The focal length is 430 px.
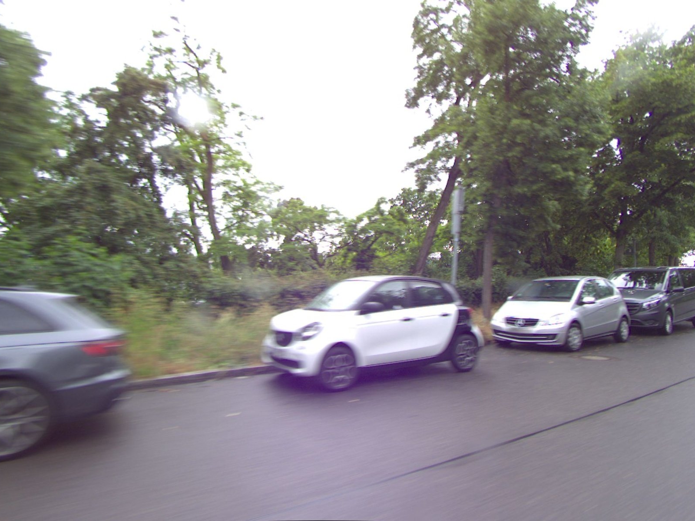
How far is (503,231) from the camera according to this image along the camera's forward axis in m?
13.6

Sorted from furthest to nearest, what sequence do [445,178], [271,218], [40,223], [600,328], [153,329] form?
[445,178]
[271,218]
[40,223]
[600,328]
[153,329]

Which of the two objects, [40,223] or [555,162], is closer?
[555,162]

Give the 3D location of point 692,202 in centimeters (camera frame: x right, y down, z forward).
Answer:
(2023, -325, 2638)

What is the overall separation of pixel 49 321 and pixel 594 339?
35.6ft

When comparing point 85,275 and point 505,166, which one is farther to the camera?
point 505,166

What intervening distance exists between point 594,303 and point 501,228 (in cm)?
368

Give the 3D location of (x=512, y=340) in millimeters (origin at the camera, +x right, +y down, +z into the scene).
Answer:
(3886, 1813, 10310)

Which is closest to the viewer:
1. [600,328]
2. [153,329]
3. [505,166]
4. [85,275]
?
[153,329]

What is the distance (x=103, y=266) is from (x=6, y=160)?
3735mm

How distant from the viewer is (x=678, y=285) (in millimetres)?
12845

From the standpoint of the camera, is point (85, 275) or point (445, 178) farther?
point (445, 178)

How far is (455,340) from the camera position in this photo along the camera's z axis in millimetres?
7133

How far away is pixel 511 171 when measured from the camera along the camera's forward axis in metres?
13.6

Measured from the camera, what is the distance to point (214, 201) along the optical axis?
20403 millimetres

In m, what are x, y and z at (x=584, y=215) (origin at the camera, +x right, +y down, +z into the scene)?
(10.06, -1.84, 18.79)

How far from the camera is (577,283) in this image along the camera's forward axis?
32.2ft

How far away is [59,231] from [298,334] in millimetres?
8256

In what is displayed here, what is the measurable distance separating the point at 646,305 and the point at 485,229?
4723 millimetres

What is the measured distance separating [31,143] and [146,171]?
8043 mm

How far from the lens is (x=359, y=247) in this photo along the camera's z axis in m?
18.9

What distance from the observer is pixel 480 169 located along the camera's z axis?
42.3 ft

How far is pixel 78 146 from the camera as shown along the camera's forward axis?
1241 cm
